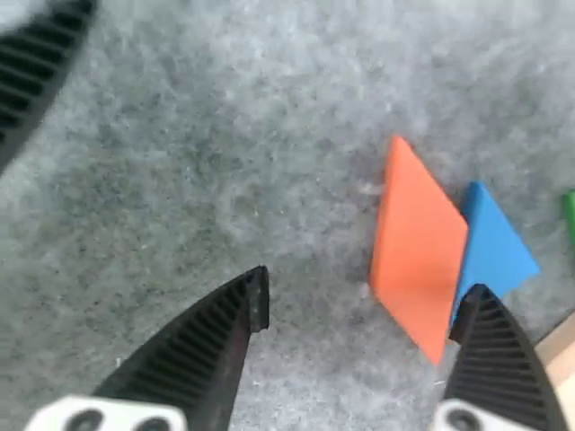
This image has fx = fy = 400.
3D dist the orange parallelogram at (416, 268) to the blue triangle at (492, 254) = 2.6 centimeters
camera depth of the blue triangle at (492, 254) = 12.8 centimeters
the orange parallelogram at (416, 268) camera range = 12.5 centimeters
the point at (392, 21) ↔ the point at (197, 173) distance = 7.3 centimeters
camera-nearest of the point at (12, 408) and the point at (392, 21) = The point at (392, 21)
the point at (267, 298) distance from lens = 12.0 centimeters
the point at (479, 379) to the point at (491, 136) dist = 7.4 centimeters
